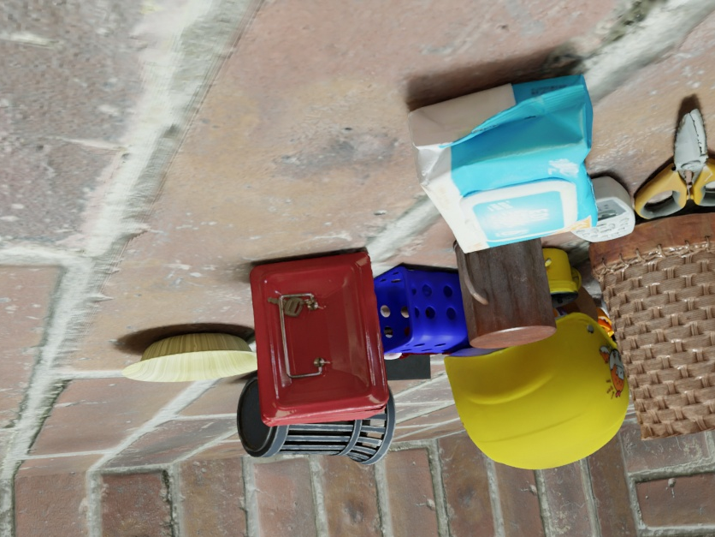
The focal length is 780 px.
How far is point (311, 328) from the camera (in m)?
0.74
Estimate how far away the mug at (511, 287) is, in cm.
76.9
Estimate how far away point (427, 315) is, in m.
0.84
